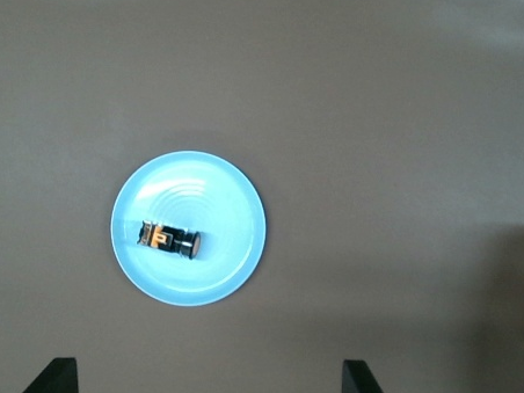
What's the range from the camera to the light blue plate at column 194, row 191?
That's 55.0 cm.
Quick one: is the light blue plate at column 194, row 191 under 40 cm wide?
yes
